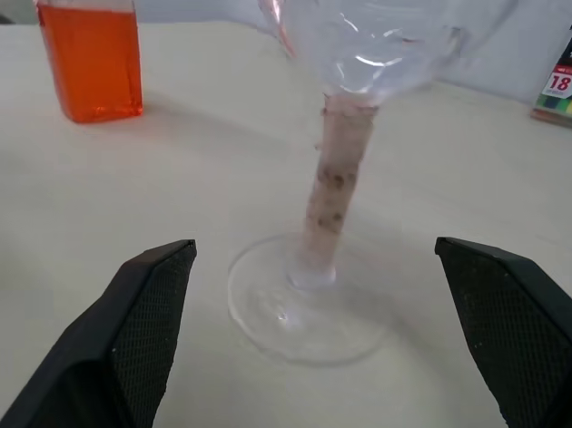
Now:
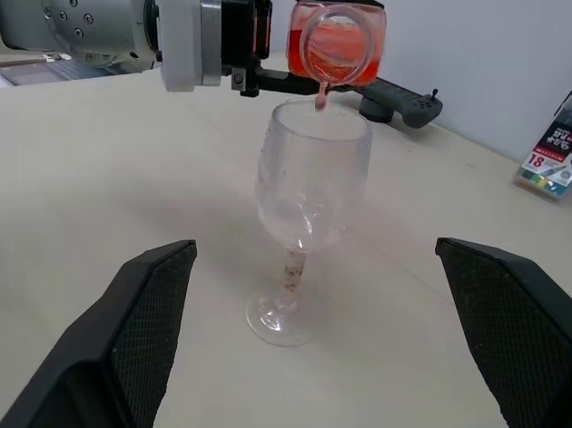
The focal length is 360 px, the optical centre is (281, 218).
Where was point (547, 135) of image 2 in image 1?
[570, 50]
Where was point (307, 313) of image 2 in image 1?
[349, 285]
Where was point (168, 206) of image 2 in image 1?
[61, 149]
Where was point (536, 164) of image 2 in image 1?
[561, 87]
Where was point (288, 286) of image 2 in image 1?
[318, 216]
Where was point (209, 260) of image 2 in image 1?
[138, 217]
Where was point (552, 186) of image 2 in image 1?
out of view
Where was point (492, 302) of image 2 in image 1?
on the gripper
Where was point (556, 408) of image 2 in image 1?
on the gripper
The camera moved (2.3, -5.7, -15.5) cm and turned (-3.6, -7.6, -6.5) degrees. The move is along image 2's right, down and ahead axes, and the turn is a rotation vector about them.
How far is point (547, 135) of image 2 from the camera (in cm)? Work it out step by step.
Same point in image 1: (570, 50)
Lens distortion: small
Corrected for the turn = (570, 50) rotated by (3.6, 7.6, 6.5) degrees = (693, 39)
Disparity in x = 693 - 547 = 146 px
Pixels from centre = 693 - 281 = 412 px
Depth = (focal length × move right - pixels from centre × move ahead) / disparity = (360 × 2.3 - 412 × (-15.5)) / 146 = (828 - (-6386)) / 146 = 7214 / 146 = 49.4 cm
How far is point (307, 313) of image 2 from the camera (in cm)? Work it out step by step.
Same point in image 1: (349, 285)
Lens distortion: small
Corrected for the turn = (349, 285) rotated by (3.6, 7.6, 6.5) degrees = (392, 274)
Disparity in x = 392 - 307 = 85 px
Pixels from centre = 392 - 281 = 111 px
Depth = (focal length × move right - pixels from centre × move ahead) / disparity = (360 × 2.3 - 111 × (-15.5)) / 85 = (828 - (-1720.5)) / 85 = 2548.5 / 85 = 30.0 cm
